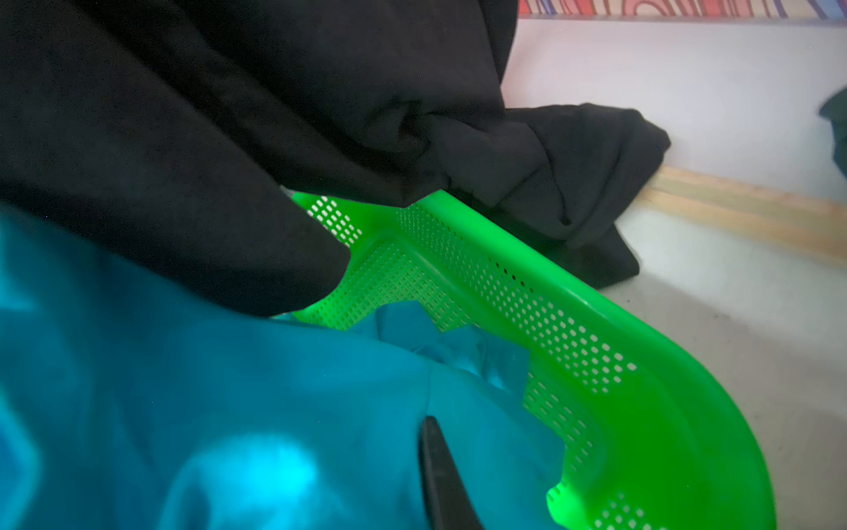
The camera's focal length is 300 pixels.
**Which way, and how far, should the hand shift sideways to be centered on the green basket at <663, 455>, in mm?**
Right: 147 millimeters.

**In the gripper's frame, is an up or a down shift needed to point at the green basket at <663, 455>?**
Down.

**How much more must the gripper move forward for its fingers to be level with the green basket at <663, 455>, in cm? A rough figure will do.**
5 centimeters.

